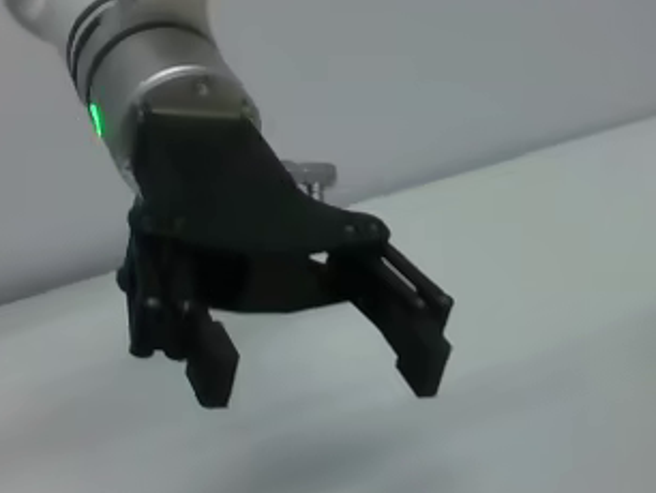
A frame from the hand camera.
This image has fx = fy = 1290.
- Depth to the spot at (446, 176), please. Use a full sentence.
- The z-distance from the camera to the spot at (446, 176) is 965 mm.
- Given the spot at (7, 153) and the spot at (69, 395), return the one farther from the camera. Use a full sentence.
- Between the spot at (69, 395) and the spot at (7, 153), the one that lies farther from the camera is the spot at (7, 153).
- Determine the additional camera distance of the spot at (487, 35) over the spot at (116, 108). Use a full sentence.
- The depth of the spot at (487, 35) exceeds that of the spot at (116, 108) by 474 mm.
- How far away from the viewer does the spot at (363, 446) sit? Use a full sentence.
- The distance between the camera and the spot at (363, 446) comes out to 595 mm.
